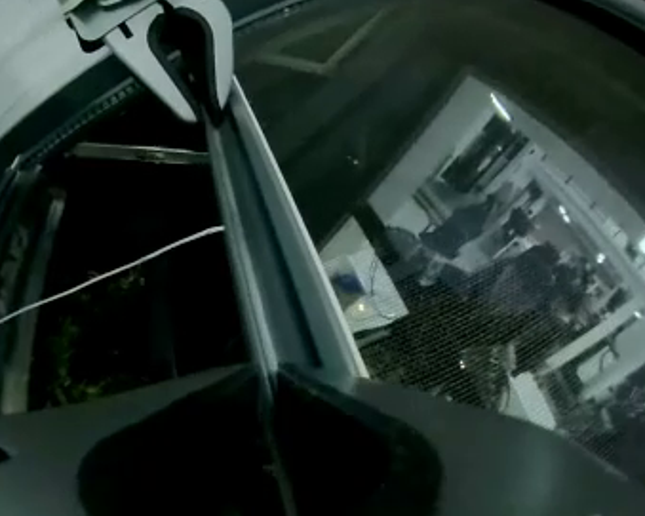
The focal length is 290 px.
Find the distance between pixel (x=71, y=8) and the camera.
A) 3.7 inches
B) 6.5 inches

A

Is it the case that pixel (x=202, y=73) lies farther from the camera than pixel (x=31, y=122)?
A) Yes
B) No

B

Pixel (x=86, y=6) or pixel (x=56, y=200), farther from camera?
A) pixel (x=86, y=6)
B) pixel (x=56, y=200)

B

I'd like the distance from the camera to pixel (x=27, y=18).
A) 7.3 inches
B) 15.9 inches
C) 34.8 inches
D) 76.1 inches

A

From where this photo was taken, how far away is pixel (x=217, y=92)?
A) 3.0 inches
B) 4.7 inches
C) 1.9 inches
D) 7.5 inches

D

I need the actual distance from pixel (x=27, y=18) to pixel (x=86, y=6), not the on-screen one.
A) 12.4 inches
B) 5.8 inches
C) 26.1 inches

A

